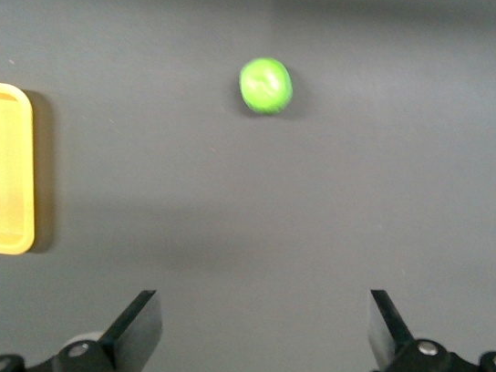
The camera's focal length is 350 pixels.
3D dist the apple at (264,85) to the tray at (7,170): 43.8 centimeters
